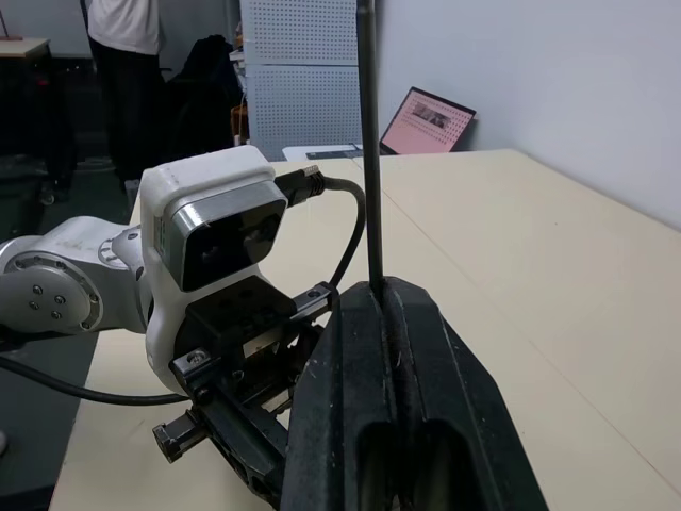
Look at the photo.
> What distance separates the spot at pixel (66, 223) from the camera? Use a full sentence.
The spot at pixel (66, 223) sits 9.4 inches from the camera.
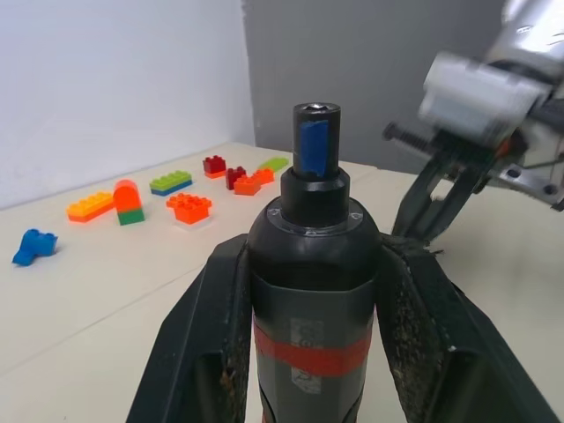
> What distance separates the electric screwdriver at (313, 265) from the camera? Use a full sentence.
The electric screwdriver at (313, 265) sits 2.9 inches from the camera.
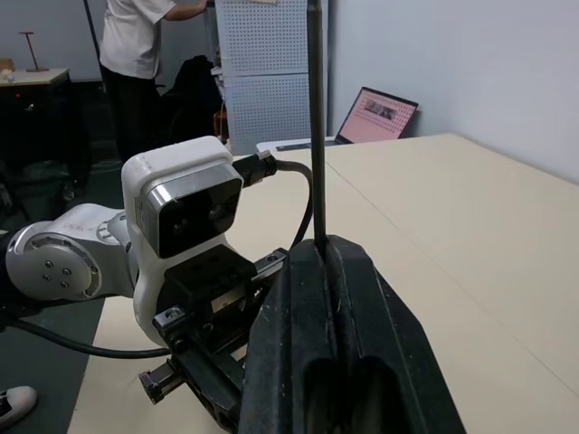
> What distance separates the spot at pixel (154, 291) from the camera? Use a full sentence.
The spot at pixel (154, 291) sits 6.6 inches from the camera.
